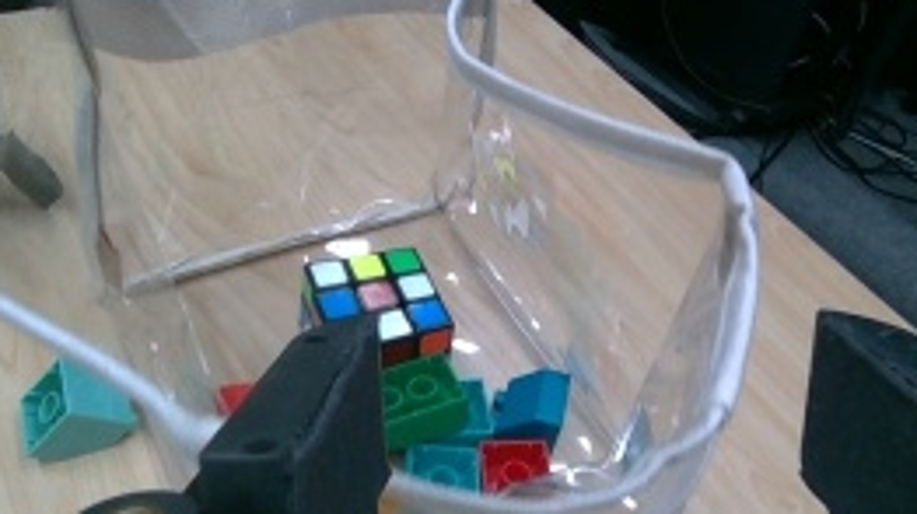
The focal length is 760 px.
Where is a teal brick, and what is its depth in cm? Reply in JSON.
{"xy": [68, 410], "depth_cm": 31.0}
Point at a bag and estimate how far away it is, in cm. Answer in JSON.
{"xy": [736, 295], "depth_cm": 19.2}
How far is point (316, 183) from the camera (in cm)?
47.7
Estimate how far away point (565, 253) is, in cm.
46.9
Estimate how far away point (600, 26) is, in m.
1.827
